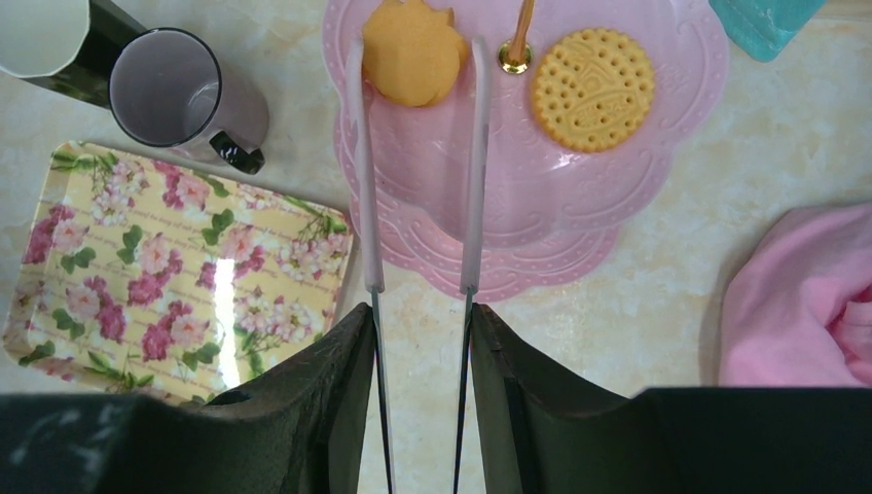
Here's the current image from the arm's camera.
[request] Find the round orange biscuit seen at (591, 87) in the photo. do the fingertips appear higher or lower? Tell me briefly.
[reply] The fingertips are lower in the photo.
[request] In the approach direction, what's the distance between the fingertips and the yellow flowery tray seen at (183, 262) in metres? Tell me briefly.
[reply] Around 0.172 meters forward.
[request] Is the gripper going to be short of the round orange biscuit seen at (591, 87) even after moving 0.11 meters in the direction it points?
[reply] No.
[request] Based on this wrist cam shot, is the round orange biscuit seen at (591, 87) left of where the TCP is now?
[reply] No.
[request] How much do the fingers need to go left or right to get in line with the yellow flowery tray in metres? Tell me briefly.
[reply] Close to 0.227 meters left.
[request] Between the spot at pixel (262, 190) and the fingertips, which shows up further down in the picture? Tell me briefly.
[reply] The fingertips are further down in the picture.
